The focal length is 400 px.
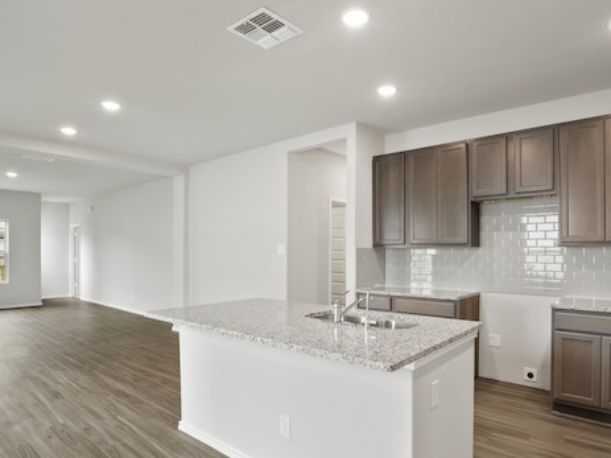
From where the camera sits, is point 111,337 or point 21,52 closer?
point 21,52

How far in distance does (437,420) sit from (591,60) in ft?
9.37

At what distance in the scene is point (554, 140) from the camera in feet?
11.3

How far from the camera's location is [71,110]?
13.9 ft

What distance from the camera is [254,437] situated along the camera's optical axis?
243cm

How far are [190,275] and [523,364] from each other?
5165 millimetres

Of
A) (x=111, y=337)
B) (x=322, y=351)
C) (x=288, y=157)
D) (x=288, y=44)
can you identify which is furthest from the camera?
(x=111, y=337)

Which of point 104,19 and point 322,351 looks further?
point 104,19

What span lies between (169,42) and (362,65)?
1413 millimetres

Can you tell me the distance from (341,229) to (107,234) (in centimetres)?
643

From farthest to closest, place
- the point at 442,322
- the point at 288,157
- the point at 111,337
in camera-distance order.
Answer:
the point at 111,337 > the point at 288,157 > the point at 442,322

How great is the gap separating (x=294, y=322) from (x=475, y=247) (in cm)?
260

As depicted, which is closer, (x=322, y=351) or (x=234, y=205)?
(x=322, y=351)

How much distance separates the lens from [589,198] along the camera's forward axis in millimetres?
3227

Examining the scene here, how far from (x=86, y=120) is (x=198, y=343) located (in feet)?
10.3

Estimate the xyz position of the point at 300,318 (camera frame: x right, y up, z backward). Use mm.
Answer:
(-30, -586, -2556)

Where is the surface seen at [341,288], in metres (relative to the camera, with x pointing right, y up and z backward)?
(0.55, -0.91, -5.96)

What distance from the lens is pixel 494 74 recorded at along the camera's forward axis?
320 centimetres

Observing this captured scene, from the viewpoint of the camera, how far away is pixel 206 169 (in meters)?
6.64

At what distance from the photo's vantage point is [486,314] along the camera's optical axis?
407cm

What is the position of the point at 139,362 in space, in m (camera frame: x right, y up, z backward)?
(-1.99, -1.61, -4.81)

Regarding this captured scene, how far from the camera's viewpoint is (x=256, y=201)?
563 centimetres

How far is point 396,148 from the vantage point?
488 cm
